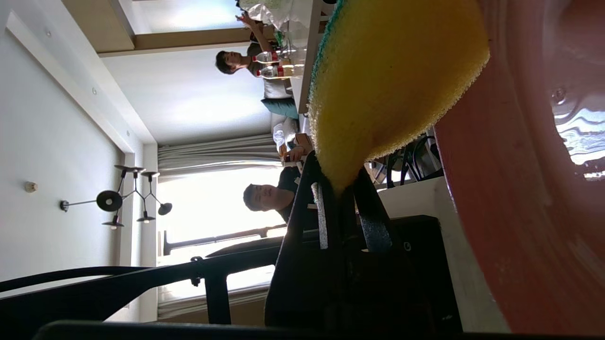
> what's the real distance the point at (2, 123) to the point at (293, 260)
3.32 m
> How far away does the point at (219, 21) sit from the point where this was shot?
4.05 m
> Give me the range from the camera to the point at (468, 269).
0.18 m
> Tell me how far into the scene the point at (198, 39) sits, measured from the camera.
3.57 m
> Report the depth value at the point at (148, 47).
3.41 m
